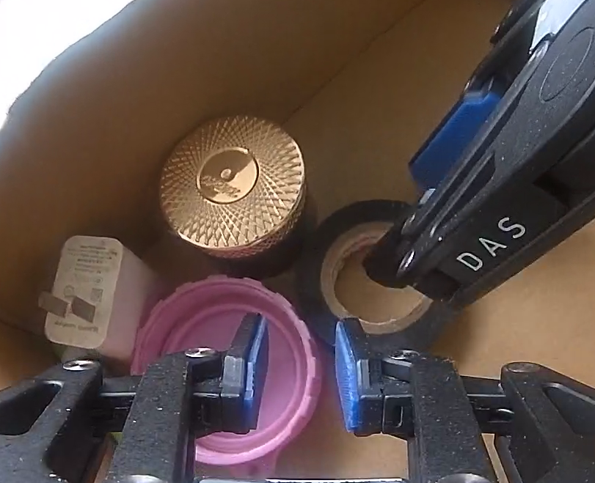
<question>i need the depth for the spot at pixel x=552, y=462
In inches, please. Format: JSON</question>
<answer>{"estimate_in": 2.6}</answer>
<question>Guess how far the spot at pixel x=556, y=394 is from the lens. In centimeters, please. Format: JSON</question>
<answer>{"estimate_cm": 8.8}</answer>
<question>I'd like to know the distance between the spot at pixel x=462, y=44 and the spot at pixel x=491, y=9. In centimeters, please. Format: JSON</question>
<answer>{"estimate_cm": 3.5}</answer>
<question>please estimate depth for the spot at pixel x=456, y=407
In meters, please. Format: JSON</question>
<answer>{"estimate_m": 0.084}</answer>
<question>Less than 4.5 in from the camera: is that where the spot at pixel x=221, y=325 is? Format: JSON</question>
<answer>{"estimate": false}</answer>
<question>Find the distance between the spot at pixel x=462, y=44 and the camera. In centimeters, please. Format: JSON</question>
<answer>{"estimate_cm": 29.9}</answer>
